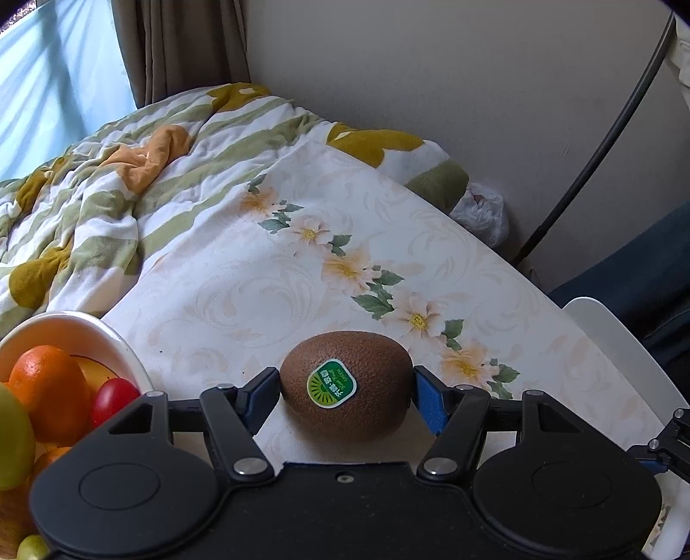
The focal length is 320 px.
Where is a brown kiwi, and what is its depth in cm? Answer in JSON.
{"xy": [345, 383], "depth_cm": 12.4}
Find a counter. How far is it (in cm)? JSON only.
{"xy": [259, 280], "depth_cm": 19.8}
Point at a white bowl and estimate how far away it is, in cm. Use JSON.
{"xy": [125, 348], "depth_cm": 13.0}
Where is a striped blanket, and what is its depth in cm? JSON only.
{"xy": [130, 172], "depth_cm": 50.2}
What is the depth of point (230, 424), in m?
0.077
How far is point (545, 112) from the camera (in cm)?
43.3
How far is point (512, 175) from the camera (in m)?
0.580
